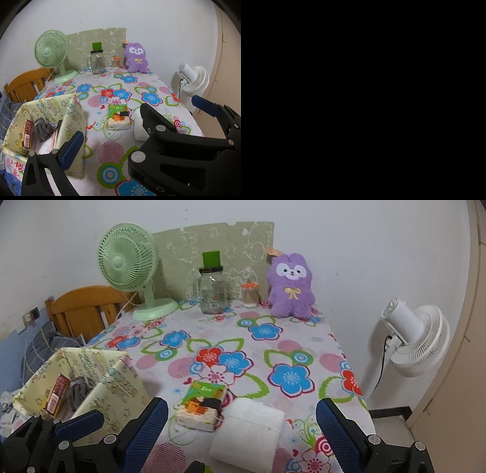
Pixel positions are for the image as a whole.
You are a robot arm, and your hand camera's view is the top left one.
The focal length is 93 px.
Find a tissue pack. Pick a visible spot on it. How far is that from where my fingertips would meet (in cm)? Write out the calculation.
Where the fingertips would meet: at (121, 129), depth ~ 13.1 cm
Tissue pack: at (119, 119), depth ~ 22.0 cm
Ahead = object depth - fingertip depth = 22.0 - 13.1 = 8.9 cm
Right of the fingertips ~ -0.5 cm
Down from the fingertips ~ -0.2 cm
Distance = sqrt(ahead**2 + right**2 + down**2) = sqrt(8.9**2 + (-0.5)**2 + (-0.2)**2) = 8.9 cm
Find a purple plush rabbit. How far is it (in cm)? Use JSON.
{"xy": [136, 58], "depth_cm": 48.2}
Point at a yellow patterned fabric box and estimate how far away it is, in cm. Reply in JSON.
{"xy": [75, 114], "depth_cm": 16.2}
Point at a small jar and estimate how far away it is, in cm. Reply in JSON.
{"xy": [115, 62], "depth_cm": 53.0}
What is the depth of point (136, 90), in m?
0.365
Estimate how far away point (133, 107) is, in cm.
28.9
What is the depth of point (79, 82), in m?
0.432
